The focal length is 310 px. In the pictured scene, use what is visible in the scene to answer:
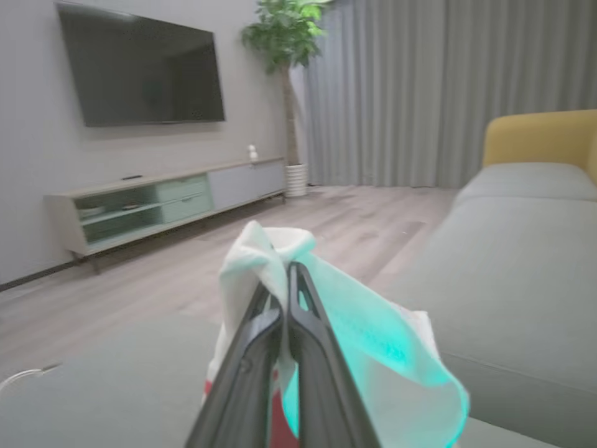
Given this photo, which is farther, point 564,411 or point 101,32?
point 101,32

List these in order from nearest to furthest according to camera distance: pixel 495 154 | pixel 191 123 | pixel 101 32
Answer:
pixel 101 32, pixel 495 154, pixel 191 123

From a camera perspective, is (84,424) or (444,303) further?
(444,303)

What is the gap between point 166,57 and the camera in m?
2.375

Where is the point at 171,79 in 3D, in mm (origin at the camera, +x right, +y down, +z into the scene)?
(-990, -1128, 2420)

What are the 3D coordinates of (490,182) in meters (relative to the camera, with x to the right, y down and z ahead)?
(1.023, -0.222, 1.699)

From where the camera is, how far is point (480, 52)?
3012 millimetres

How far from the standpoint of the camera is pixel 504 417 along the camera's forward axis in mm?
425

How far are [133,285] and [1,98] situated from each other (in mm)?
1315

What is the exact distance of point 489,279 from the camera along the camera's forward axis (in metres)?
0.625

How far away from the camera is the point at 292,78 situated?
12.109ft

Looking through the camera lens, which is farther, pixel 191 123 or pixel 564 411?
pixel 191 123

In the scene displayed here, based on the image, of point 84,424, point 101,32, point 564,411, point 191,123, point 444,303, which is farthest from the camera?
point 191,123

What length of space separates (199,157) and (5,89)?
1.386 m

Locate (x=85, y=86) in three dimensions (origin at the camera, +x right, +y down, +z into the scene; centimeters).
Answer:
(-136.4, -88.5, 193.0)

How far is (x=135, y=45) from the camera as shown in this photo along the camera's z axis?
7.136 ft

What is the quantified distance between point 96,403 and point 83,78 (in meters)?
2.232

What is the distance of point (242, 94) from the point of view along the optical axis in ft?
10.342

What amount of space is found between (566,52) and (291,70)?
8.293 ft

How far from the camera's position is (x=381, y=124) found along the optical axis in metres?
3.675

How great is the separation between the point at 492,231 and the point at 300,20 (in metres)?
3.009

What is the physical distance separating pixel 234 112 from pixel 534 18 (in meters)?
2.748

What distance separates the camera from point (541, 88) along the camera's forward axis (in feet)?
9.336
